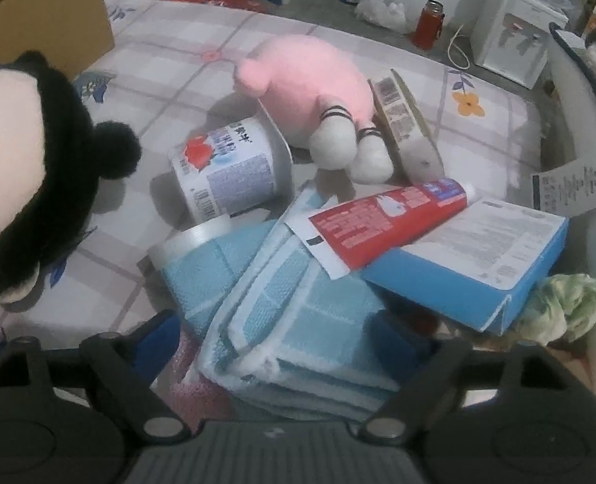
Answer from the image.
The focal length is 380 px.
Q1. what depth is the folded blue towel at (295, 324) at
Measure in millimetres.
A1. 141 mm.

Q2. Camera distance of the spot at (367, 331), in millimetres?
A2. 139 mm.

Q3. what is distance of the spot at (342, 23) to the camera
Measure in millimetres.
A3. 1236 mm.

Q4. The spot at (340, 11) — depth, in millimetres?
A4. 1285 mm.

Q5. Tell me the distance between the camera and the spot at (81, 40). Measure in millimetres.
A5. 295 mm.

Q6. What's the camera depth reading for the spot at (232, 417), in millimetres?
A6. 143 mm.

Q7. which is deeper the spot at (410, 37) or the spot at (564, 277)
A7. The spot at (410, 37).

